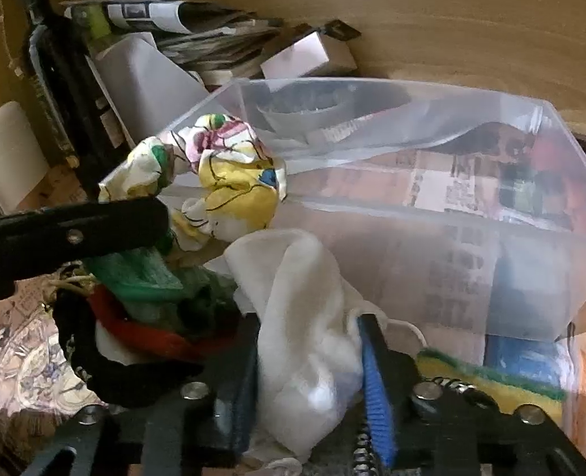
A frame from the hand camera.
the depth at the spot at pixel (288, 222)?
14.0 cm
In terms of distance to the camera, which is greater: the spot at pixel (241, 133) or the spot at pixel (214, 411)?
the spot at pixel (241, 133)
Could you estimate how far the spot at pixel (323, 128) is from the camera?
29.8 cm
Tell me the distance from the viewpoint to the spot at pixel (22, 282).
23.5 cm
Roughly how much farther back than the spot at pixel (567, 251) is the spot at pixel (217, 118)?
4.4 cm
How far is the spot at pixel (241, 133) away from the spot at pixel (567, 251)?
13.6 cm
